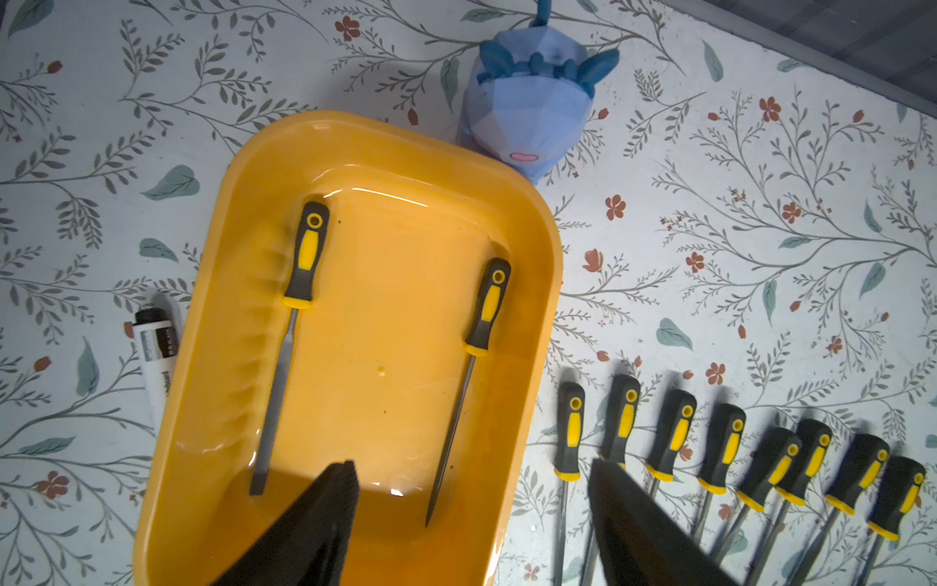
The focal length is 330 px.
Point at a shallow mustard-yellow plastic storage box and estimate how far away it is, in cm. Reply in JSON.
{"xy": [431, 208], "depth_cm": 21.8}
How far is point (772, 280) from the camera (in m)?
0.253
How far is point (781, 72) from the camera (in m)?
0.251
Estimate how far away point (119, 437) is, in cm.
20.0
